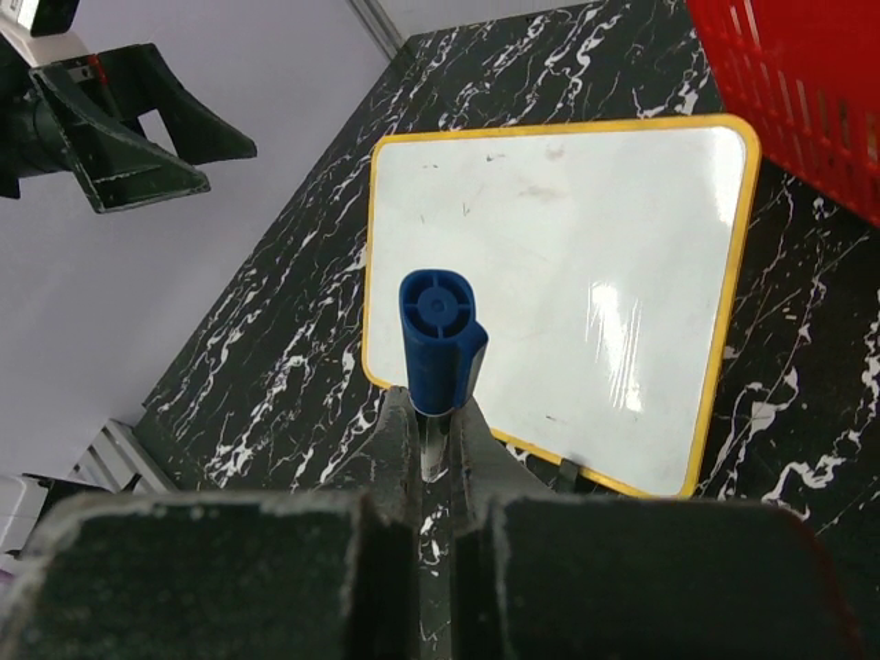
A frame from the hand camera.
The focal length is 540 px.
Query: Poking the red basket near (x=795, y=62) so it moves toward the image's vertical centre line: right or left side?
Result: right
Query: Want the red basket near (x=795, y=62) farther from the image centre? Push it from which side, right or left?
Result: left
